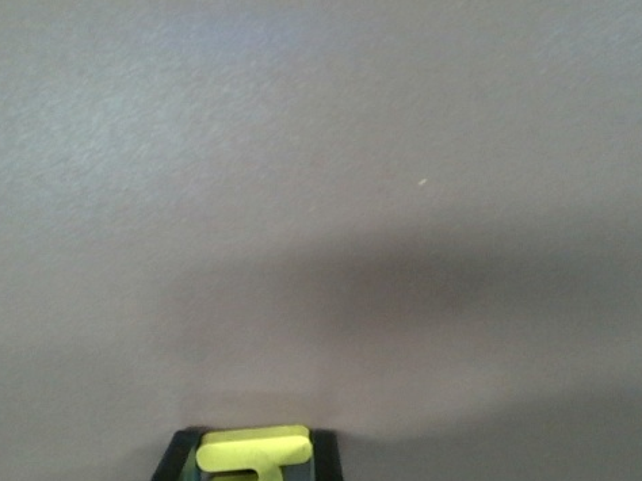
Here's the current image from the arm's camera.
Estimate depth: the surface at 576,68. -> 14.5 cm
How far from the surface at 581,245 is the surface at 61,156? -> 14.9 cm
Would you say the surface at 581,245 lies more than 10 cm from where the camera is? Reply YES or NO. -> YES
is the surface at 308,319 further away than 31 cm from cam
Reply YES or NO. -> NO
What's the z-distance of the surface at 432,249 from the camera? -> 14.9 cm
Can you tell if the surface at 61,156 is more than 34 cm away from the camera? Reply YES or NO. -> NO
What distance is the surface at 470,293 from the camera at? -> 14.9 cm
